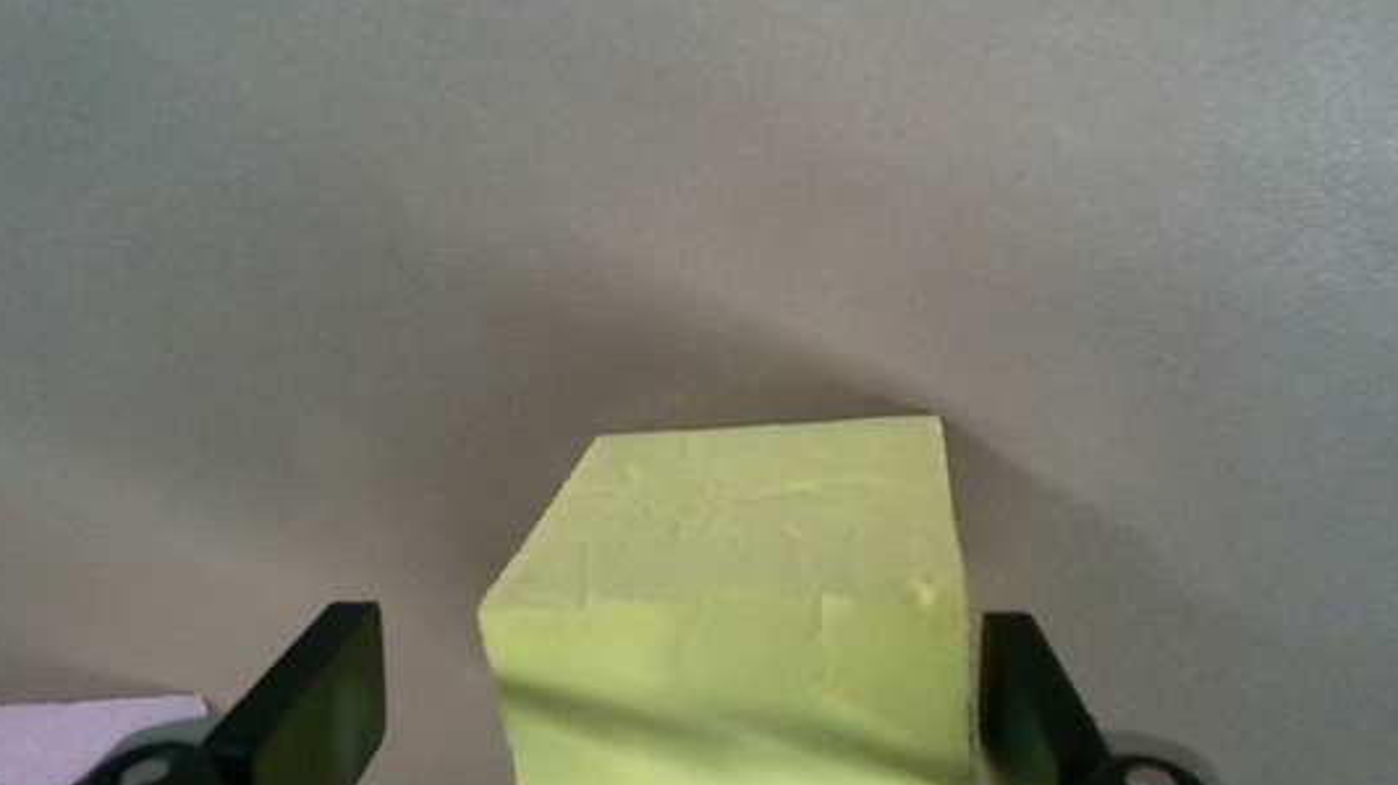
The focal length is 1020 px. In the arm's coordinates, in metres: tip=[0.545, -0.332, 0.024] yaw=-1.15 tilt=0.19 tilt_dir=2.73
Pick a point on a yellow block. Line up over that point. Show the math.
Yellow block: pixel (723, 629)
Spot straight below the gripper: (682, 664)
Gap right in the image ~ 0.012 m
Gap up in the image ~ 0.026 m
Image right, in the arm's axes = (cos(yaw), sin(yaw)) = (cos(-1.15), sin(-1.15)) = (0.408, -0.913)
Image up, in the arm's axes = (-sin(yaw), cos(yaw)) = (0.913, 0.408)
Move = gap right * image right + gap up * image up = 0.012 * (0.408, -0.913) + 0.026 * (0.913, 0.408) = (0.029, 0.000) m
Goal = tip + move = (0.545, -0.332) + (0.029, 0.000) = (0.574, -0.332) m
Distance to move = sqrt(0.029**2 + 0.000**2) = 0.029 m
Lined up before the move (within 0.02 m)? 0.029 >= 0.02, so no
